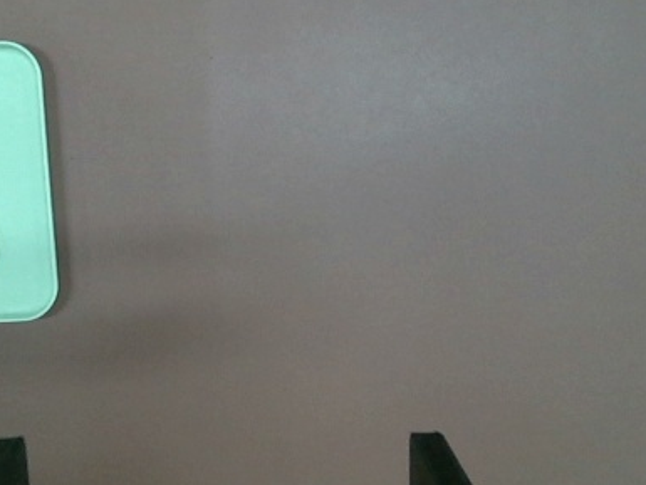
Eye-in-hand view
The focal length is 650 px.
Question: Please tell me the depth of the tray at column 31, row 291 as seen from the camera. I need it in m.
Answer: 0.606 metres.

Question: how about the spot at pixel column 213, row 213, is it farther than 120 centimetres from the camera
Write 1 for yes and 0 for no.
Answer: 0

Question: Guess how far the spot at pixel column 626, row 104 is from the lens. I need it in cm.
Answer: Maybe 63.2 centimetres.

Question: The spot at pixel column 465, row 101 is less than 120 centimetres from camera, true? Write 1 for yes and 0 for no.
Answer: 1

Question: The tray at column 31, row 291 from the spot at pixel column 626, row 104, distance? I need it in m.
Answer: Roughly 0.595 metres.

